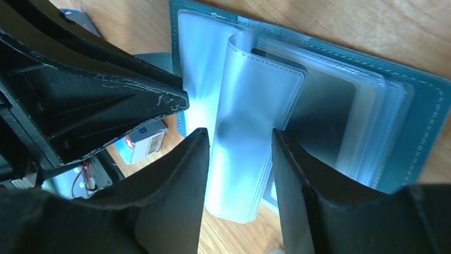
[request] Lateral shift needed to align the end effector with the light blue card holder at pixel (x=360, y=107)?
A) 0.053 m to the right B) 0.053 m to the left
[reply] A
